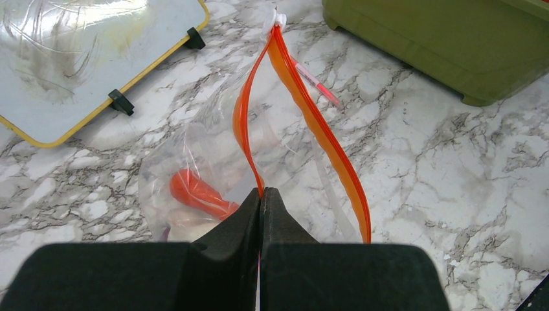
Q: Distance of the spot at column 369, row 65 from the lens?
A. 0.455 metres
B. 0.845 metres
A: A
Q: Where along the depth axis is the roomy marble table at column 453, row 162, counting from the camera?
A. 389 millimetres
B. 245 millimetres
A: A
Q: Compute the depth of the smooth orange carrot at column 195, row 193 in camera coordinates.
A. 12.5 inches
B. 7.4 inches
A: A
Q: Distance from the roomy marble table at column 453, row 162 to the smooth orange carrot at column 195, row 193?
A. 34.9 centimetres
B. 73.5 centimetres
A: A
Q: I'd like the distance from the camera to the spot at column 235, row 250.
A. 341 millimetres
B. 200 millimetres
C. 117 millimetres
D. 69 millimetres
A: D
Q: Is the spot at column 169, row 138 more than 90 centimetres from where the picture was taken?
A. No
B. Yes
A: A
